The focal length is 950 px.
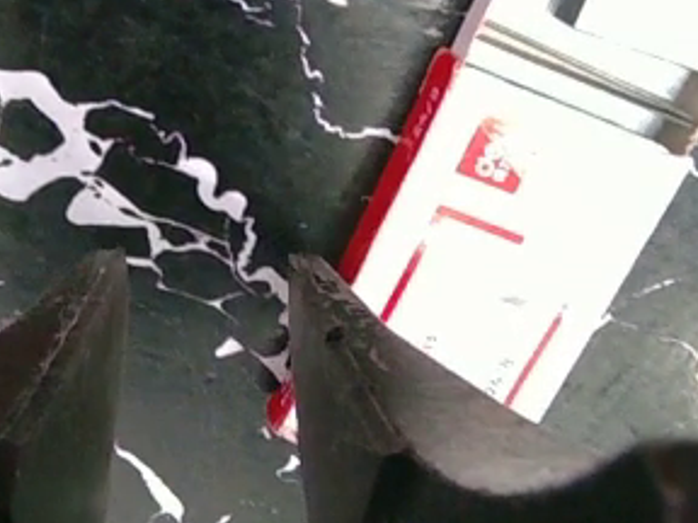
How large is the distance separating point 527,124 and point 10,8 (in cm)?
7.8

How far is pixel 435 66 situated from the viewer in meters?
0.143

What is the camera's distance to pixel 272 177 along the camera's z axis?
0.151m

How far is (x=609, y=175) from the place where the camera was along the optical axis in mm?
145

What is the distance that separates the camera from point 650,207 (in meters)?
0.148

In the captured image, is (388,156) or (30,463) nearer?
(30,463)

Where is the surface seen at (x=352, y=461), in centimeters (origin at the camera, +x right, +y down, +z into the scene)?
(0.0, 2.0, 10.1)

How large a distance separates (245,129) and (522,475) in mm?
89

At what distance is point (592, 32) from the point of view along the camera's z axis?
0.450ft

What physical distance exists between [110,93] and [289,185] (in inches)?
1.26

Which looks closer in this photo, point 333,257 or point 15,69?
point 15,69

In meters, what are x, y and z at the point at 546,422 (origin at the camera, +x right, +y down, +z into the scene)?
(0.034, 0.028, 0.177)

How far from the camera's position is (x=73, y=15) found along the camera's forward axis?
0.443 feet

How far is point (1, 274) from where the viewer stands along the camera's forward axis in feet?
0.500

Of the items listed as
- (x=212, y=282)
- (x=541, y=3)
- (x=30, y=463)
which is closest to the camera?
(x=30, y=463)

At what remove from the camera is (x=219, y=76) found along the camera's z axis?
14.2cm

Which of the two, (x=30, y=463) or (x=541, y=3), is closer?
(x=30, y=463)

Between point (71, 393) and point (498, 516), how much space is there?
0.064 meters

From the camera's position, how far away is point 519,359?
0.157 meters

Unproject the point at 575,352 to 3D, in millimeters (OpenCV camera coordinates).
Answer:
(35, 14, 158)

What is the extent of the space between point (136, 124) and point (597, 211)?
71 mm

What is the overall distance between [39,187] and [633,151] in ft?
0.298

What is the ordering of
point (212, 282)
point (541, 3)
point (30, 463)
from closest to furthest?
point (30, 463) → point (541, 3) → point (212, 282)
